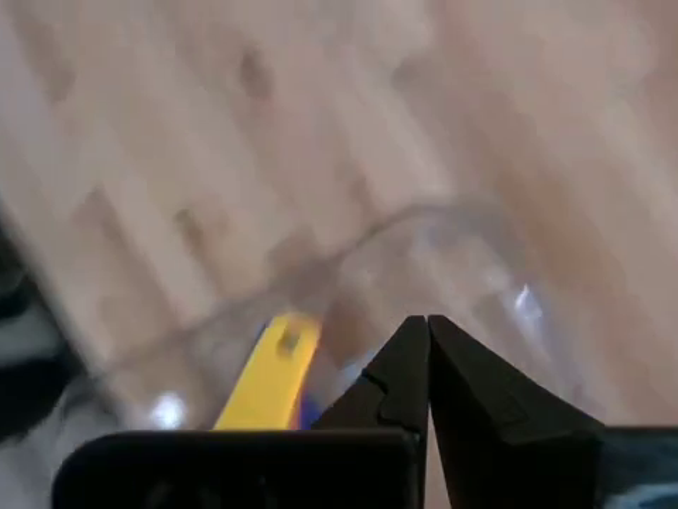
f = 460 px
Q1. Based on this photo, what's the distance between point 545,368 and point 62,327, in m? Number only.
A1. 0.371

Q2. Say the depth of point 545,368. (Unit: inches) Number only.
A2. 10.2

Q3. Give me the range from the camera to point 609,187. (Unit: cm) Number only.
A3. 23.8

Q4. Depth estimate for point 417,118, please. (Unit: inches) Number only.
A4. 10.7

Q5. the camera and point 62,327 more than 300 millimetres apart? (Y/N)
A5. Y

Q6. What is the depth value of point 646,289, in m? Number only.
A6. 0.236

